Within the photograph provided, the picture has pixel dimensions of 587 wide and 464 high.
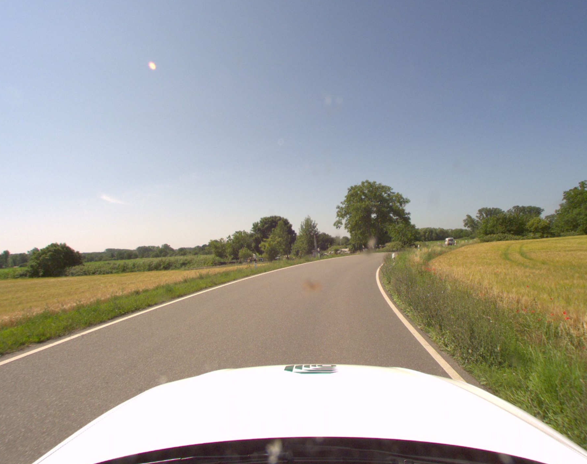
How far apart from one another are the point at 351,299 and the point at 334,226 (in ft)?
148

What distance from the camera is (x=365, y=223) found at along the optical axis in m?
51.5

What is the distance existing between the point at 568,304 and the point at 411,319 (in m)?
5.16

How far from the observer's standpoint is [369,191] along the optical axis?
50.7 m

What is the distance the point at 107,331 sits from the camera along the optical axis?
5.74 metres

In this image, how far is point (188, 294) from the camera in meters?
9.88

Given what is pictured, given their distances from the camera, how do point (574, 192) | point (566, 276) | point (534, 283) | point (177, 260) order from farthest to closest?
point (574, 192)
point (177, 260)
point (566, 276)
point (534, 283)

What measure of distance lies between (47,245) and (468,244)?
88.1 metres

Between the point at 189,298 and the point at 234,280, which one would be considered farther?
the point at 234,280

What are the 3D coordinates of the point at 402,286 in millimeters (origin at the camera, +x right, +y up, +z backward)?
(2748, -1353, -7814)

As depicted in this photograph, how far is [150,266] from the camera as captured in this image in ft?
214

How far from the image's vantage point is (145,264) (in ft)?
216

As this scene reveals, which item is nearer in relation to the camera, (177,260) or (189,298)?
(189,298)

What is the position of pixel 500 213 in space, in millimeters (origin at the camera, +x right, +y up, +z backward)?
(48960, 4224, -73284)

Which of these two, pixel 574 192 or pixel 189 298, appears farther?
pixel 574 192

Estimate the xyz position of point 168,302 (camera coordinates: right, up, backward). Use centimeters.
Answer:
(-327, -185, -843)

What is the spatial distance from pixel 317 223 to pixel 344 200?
13.4 m

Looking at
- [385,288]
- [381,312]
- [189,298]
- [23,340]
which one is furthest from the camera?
[385,288]

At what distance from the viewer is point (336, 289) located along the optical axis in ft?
34.8

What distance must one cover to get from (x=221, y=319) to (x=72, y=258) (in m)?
83.4

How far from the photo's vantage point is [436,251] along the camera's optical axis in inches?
1402

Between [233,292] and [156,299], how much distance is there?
7.77ft

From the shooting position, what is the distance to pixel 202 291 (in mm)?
10444
